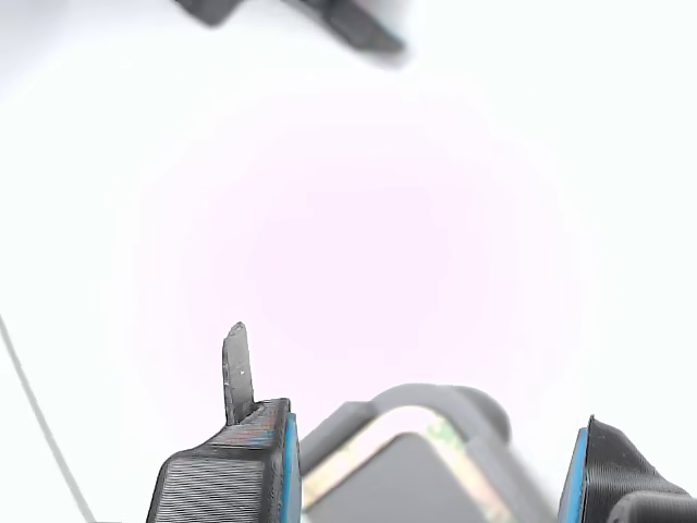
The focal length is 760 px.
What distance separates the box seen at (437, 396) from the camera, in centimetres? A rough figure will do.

29

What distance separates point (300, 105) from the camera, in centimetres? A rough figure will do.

40

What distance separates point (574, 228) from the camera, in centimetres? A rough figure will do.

33

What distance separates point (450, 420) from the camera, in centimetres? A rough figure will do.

28

